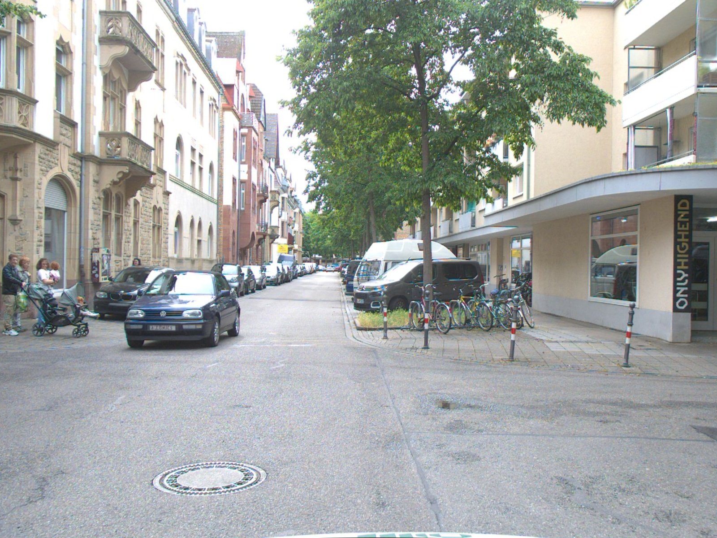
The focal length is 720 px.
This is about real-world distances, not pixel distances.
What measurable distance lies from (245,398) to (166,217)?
26.6 meters

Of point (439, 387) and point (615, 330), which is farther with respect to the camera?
point (615, 330)

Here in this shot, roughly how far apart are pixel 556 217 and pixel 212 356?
14.9 metres

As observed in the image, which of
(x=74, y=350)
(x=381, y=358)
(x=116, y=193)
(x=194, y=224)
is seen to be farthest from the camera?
(x=194, y=224)

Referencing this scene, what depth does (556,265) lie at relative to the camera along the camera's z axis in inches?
917

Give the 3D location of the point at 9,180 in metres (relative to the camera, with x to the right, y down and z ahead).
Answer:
(-8.82, -2.13, 18.51)

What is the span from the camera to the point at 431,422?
690 centimetres

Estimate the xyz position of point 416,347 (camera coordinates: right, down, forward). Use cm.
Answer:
(110, 141, 1374)

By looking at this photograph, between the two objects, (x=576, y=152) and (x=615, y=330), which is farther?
(x=576, y=152)

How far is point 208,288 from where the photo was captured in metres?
15.4

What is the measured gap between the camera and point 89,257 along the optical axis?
2245cm

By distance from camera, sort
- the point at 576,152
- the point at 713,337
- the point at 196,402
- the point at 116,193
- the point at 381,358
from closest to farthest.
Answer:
the point at 196,402
the point at 381,358
the point at 713,337
the point at 116,193
the point at 576,152

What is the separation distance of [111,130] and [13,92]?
7094 millimetres

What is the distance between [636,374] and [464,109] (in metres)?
11.6

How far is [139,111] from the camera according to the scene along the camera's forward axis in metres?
28.9

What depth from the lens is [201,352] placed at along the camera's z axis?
12.6 m

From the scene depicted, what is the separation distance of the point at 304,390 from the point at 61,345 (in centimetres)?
799

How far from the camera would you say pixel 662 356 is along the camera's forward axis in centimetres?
1303

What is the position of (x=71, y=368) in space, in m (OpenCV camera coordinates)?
(-4.15, 1.37, 10.59)

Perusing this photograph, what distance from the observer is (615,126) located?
99.2 feet

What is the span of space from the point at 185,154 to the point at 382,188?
36.8 feet

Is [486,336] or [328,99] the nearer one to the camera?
[486,336]

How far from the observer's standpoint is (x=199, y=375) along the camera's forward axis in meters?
9.67
